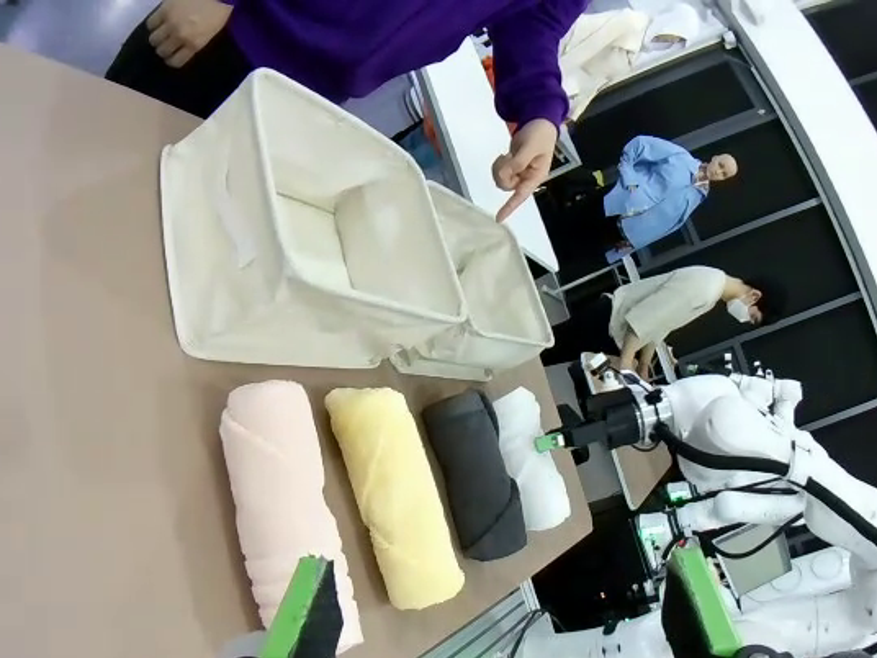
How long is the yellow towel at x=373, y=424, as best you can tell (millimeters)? 213 millimeters
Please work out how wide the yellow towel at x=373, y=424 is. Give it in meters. 0.078 meters
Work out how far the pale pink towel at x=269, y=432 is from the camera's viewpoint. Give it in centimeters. 42.1 centimeters
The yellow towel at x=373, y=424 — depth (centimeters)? 54.9 centimeters
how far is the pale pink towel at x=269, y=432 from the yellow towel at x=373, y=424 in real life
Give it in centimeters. 13.9 centimeters
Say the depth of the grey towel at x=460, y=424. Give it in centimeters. 70.8 centimeters
